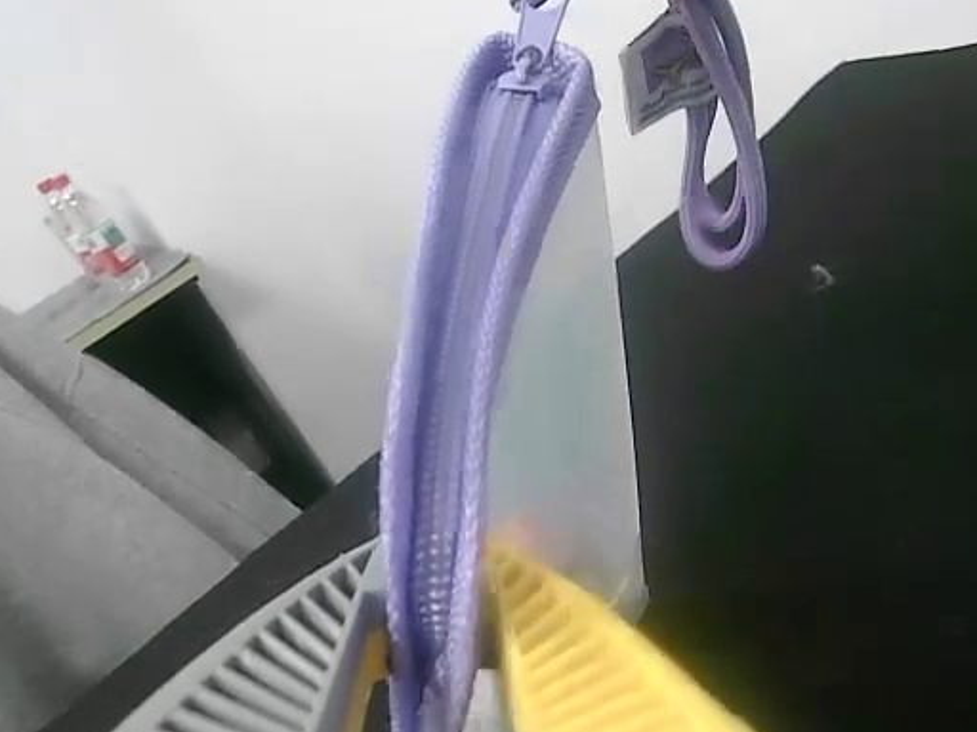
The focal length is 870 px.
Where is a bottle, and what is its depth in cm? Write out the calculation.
Pixel: (81, 223)
Edge pixels: (73, 250), (109, 219)
Size in the image = sqrt((109 - 73)^2 + (250 - 219)^2) = 48 px
True size ≈ 8.5 cm
Distance from the camera = focal length * true size / size in the image = 870 * 8.5 / 48 = 154.1 cm
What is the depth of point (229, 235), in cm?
154.1
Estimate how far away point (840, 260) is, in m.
0.50
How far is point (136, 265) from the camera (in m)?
1.54
